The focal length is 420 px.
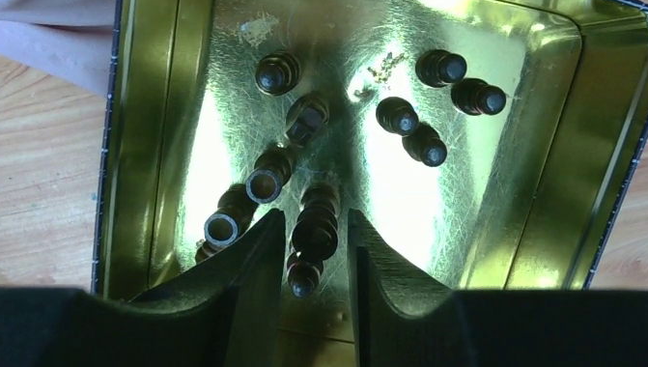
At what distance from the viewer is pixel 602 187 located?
14.7 cm

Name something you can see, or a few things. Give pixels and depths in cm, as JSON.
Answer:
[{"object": "tray", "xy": [604, 129], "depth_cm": 14.9}]

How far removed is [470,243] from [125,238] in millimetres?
150

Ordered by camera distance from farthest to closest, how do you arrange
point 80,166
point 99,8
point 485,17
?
point 80,166, point 485,17, point 99,8

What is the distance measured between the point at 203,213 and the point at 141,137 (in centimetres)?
5.4

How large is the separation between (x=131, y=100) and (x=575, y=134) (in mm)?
169

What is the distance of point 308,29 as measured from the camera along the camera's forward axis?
0.17 m

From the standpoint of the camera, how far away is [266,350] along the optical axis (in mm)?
109

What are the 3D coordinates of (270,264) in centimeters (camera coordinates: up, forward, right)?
(-2.2, 11.3, -1.4)

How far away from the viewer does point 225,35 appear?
0.568ft

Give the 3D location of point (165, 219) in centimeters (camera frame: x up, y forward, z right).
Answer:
(-1.6, 19.3, -7.3)

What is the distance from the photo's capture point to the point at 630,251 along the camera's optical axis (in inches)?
7.83

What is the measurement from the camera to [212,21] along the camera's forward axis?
172 millimetres

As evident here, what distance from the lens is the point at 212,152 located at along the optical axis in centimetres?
18.7

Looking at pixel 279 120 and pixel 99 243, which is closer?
pixel 99 243

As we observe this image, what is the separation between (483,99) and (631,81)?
49 millimetres

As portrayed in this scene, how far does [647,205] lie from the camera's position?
0.19 meters

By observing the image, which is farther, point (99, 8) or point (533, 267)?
point (533, 267)
